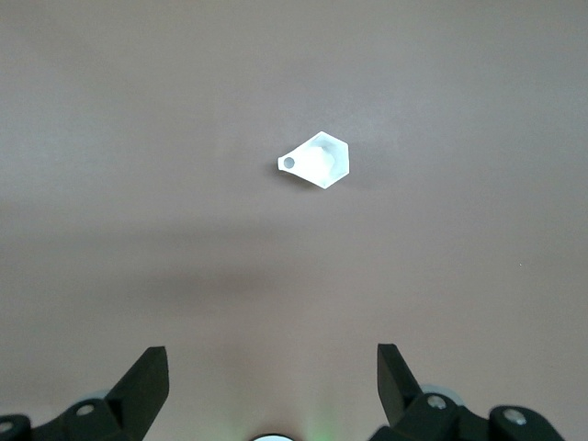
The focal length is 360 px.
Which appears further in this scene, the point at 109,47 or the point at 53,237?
the point at 53,237

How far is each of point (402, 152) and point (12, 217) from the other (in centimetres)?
72.6

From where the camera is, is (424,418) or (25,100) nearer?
(424,418)

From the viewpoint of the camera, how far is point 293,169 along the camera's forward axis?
0.611 m

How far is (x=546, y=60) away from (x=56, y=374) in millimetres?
1082

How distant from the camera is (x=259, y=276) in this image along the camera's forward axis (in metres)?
0.669

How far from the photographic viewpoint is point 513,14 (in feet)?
1.957

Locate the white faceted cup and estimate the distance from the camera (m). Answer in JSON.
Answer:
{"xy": [318, 162], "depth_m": 0.616}

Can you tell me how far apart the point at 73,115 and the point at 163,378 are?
0.635m

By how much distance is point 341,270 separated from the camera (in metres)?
0.666

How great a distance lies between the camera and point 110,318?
682 mm

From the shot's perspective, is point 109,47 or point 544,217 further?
point 544,217

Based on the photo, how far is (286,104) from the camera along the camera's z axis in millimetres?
622

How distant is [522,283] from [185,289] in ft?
2.097

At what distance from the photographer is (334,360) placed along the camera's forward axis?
69.4 cm

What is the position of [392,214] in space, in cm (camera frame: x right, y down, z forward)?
(17.6, -1.4, 65.0)

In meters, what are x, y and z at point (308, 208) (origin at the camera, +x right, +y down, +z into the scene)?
(0.022, -0.025, 0.649)

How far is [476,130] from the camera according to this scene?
2.055ft
